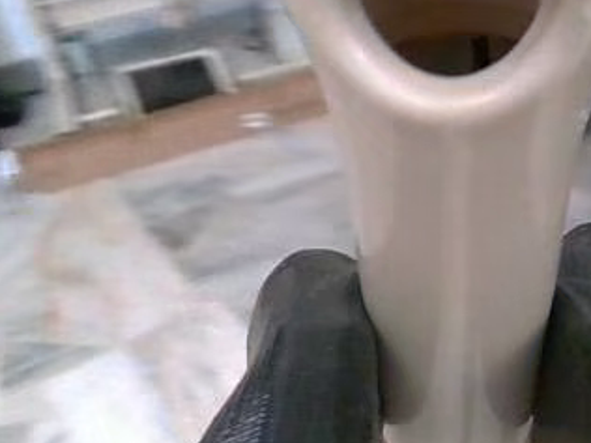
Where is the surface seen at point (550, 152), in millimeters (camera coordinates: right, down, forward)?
(21, -6, 62)

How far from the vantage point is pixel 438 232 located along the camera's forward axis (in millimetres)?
67

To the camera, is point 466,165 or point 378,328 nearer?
point 466,165

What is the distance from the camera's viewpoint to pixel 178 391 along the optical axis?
1131mm

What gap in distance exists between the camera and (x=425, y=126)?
0.198 feet

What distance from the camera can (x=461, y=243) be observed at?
6.8cm

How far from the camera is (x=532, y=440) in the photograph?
9.3 centimetres

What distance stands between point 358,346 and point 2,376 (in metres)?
1.243

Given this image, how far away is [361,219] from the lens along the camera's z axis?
0.245ft

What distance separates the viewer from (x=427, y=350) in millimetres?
79

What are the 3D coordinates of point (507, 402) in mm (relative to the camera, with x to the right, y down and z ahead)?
(24, 21, 85)

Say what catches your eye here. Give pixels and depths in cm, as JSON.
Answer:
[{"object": "broom handle", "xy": [451, 171], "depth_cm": 6.2}]

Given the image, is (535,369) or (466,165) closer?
(466,165)

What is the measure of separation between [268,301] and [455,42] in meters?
0.037

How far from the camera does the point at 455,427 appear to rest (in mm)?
87
